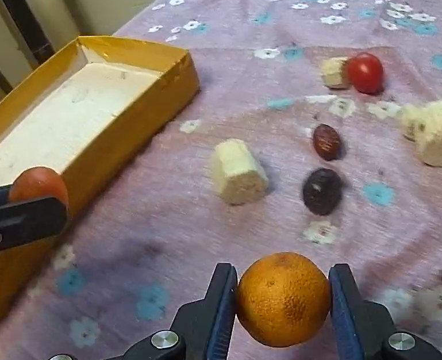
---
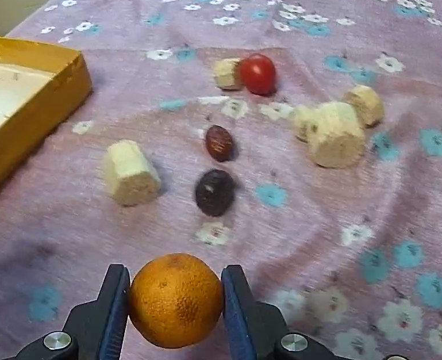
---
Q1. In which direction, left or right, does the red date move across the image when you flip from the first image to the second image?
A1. Left.

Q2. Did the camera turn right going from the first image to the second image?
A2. Yes.

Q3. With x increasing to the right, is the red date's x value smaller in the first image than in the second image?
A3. No.

